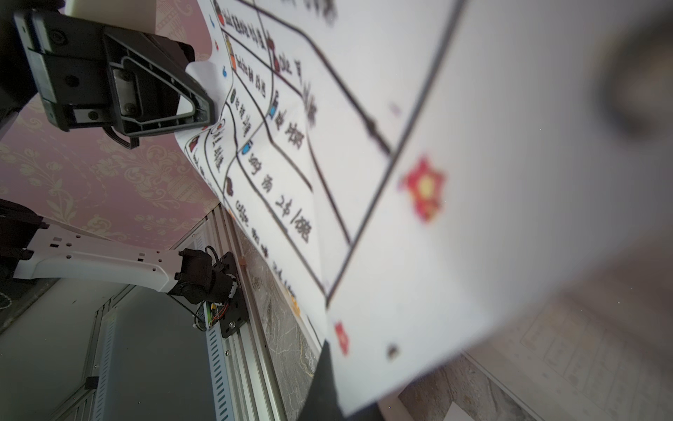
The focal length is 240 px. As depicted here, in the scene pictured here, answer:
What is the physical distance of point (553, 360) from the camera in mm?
289

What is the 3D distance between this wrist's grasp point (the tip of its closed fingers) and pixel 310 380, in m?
0.393

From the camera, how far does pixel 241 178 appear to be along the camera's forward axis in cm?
14.1

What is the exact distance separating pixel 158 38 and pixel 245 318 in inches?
19.63

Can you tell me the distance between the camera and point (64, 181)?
0.569 metres

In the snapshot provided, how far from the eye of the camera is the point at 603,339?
28.0 centimetres

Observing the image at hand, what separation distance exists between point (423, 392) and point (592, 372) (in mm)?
194

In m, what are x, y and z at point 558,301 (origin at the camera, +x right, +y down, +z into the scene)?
(0.294, 0.118, 0.313)

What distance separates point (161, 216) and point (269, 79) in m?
0.794

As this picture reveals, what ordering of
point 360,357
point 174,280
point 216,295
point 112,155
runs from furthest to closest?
point 112,155, point 216,295, point 174,280, point 360,357

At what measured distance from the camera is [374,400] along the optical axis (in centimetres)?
6.2

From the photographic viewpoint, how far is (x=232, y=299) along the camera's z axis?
56.4 cm

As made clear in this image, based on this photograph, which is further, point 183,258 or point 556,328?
point 183,258

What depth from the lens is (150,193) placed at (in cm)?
67.6

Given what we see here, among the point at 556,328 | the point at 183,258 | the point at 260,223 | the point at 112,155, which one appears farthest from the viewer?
the point at 112,155

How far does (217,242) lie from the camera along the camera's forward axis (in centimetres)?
70.1

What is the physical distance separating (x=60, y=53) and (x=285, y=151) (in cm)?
15.3

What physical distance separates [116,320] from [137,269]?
53.3 centimetres

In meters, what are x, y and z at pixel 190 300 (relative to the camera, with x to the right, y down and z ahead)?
(-0.311, 0.186, 0.501)

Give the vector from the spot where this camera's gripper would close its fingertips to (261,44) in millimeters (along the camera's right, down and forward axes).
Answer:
(-38, -126, 22)

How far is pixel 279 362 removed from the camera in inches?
17.70

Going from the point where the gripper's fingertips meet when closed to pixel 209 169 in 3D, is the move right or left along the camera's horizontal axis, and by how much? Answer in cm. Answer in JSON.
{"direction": "left", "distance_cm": 8.9}

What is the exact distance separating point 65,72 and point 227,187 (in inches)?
4.87

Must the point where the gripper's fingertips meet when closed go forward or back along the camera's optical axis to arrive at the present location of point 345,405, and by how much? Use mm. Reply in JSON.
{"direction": "back", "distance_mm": 36}

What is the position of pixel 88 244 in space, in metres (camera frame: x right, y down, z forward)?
(-0.403, 0.057, 0.382)

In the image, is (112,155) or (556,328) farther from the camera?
(112,155)

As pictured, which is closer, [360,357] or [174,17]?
[360,357]
